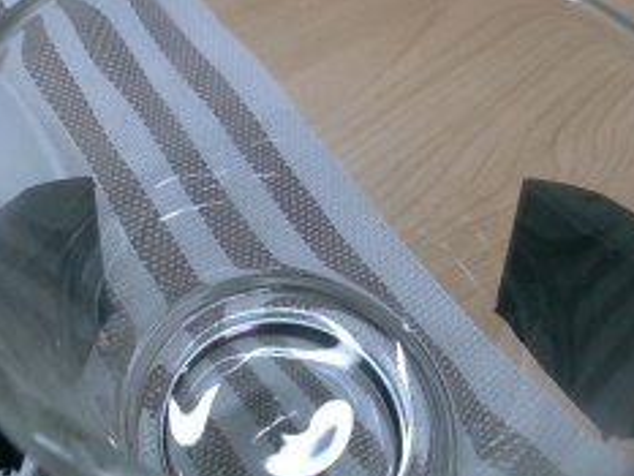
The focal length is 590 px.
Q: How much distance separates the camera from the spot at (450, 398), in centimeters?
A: About 16.4 centimeters.
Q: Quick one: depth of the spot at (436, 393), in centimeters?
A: About 16.4 centimeters.
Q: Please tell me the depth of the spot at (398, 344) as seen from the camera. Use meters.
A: About 0.170 meters.
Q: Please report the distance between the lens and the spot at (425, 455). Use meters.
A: About 0.152 meters.
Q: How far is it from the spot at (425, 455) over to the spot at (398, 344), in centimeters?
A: About 3.1 centimeters.
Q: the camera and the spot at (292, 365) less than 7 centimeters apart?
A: No.
